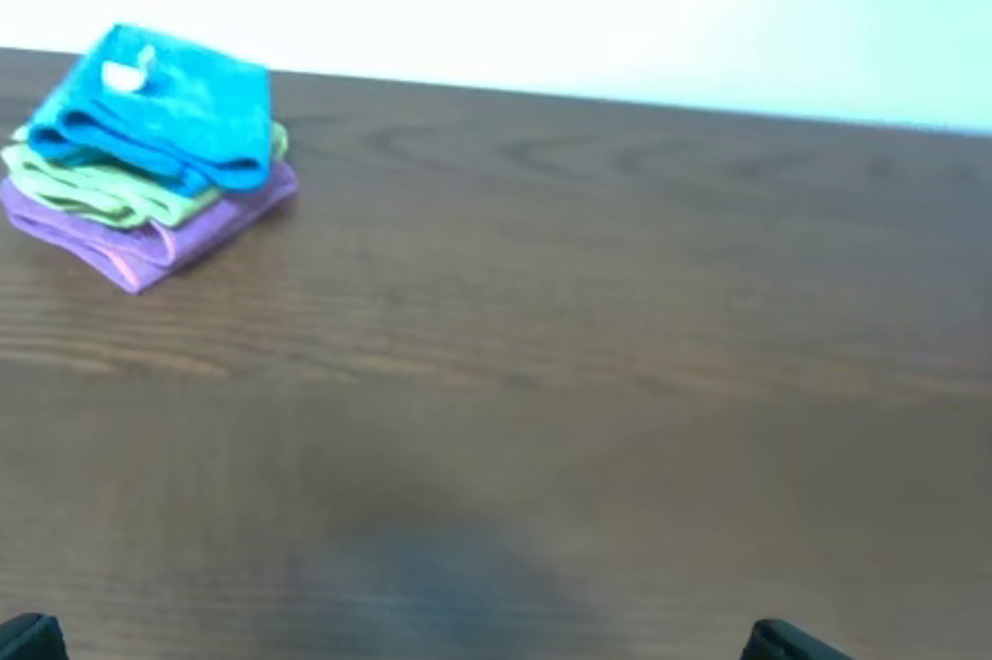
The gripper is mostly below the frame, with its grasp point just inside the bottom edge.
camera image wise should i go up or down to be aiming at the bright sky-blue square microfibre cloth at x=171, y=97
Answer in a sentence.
The gripper, to aim squarely at the bright sky-blue square microfibre cloth at x=171, y=97, must move in the image up.
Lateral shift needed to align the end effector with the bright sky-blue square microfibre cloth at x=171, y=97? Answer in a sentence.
Measured left/right from the fingertips, the bright sky-blue square microfibre cloth at x=171, y=97 sits 13.2 centimetres to the left.
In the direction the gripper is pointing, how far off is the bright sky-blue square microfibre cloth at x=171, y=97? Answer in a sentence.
Along where the gripper points, the separation between its tips and the bright sky-blue square microfibre cloth at x=171, y=97 is 38.8 centimetres.
